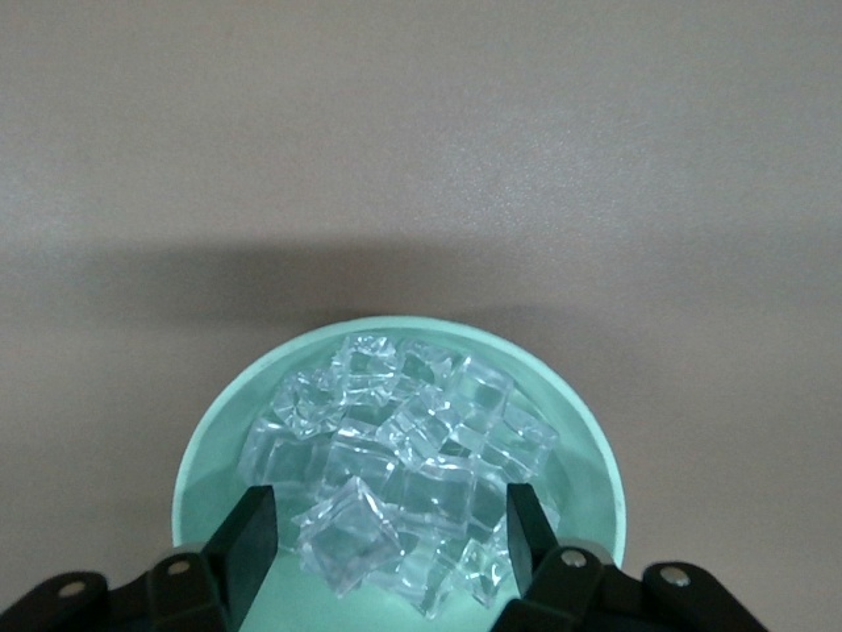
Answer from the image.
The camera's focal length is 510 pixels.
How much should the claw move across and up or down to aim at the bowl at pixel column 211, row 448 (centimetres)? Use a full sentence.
The alignment correction needed for the bowl at pixel column 211, row 448 in the end effector's frame is 5.5 cm left and 2.1 cm up.
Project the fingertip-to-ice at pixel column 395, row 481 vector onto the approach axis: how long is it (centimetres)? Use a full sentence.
Counting only the direction the gripper points, the ice at pixel column 395, row 481 is ahead of the jaw tips by 1.7 cm.
